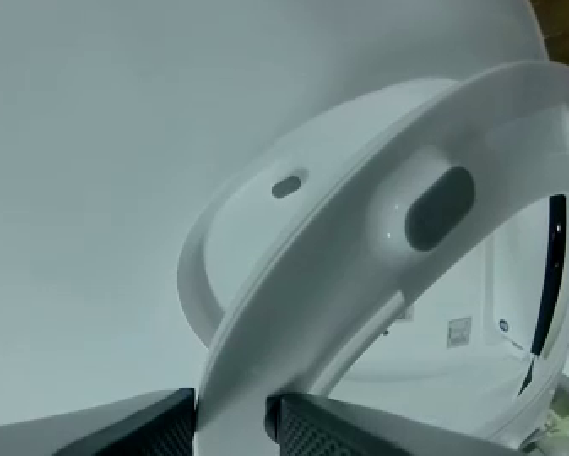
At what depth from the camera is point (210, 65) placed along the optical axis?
1.185 feet

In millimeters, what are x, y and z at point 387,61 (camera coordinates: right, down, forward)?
(165, -261, 373)

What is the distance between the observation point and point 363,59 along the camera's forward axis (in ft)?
1.217

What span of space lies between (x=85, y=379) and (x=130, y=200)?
0.443 m

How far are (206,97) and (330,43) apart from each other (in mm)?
205

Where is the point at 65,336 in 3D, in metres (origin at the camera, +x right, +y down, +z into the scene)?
(-0.474, 0.224, 0.398)

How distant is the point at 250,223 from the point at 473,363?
42.5 cm

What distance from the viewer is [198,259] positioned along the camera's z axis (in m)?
0.376

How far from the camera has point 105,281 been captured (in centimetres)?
38.7

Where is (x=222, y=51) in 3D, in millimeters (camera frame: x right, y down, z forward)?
(-86, -276, 360)

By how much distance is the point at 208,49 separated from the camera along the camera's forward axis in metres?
0.358

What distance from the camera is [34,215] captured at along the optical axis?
359 mm

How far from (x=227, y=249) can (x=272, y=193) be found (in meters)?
0.108

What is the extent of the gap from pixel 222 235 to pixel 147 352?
0.282 metres

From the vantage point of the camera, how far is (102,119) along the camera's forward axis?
0.352 metres

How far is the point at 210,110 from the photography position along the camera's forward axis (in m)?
0.368

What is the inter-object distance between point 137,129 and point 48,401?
0.754 meters

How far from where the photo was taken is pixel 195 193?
0.372 meters
